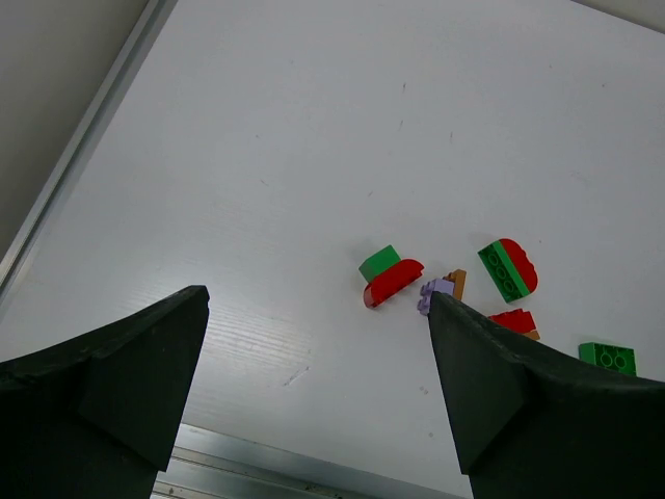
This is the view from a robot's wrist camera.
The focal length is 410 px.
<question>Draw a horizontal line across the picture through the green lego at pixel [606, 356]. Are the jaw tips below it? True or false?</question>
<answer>False.</answer>
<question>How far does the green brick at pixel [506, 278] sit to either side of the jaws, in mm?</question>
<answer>185 millimeters right.</answer>
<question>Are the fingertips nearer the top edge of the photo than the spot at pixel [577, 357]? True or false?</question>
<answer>True.</answer>
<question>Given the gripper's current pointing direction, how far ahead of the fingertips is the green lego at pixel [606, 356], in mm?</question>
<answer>Roughly 103 millimeters ahead of the tips.</answer>
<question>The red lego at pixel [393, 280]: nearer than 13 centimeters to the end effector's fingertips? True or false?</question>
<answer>False.</answer>
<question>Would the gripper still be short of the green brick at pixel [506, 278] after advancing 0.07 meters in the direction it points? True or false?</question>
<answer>True.</answer>
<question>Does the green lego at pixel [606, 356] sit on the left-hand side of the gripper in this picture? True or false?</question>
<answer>False.</answer>
